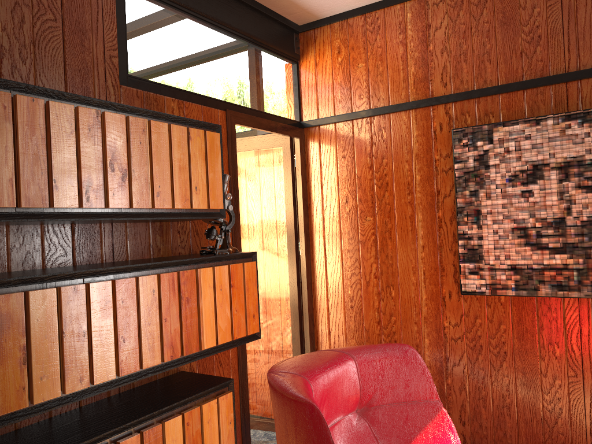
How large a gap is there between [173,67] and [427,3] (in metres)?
1.44

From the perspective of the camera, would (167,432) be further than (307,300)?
No

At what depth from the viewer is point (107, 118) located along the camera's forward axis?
164 centimetres

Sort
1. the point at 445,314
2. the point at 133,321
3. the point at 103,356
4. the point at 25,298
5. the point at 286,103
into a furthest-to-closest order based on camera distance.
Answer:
the point at 286,103 → the point at 445,314 → the point at 133,321 → the point at 103,356 → the point at 25,298

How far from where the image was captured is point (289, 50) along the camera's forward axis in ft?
10.4

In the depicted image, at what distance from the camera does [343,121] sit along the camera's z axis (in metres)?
3.08

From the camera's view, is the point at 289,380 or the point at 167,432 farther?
the point at 167,432

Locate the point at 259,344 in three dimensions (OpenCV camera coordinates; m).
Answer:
(-0.24, 0.80, 3.34)

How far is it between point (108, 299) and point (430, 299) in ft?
5.93

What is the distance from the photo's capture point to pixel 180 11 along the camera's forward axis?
94.8 inches

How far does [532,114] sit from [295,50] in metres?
1.46

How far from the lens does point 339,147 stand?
3.12 metres

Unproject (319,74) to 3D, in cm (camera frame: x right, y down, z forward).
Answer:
(15, -91, 318)

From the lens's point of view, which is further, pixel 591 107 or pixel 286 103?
pixel 286 103

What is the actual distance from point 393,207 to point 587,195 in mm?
969

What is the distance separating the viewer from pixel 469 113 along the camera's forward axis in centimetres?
269

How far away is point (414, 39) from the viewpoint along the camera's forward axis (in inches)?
112

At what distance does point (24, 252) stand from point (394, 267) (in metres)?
1.92

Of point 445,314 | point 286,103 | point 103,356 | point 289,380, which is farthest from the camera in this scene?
point 286,103

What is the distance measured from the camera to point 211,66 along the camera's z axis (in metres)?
2.59

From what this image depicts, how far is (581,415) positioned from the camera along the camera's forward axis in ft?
7.99

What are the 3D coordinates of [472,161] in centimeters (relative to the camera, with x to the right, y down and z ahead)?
(90, -31, 263)

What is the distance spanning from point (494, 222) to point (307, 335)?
1.31 m
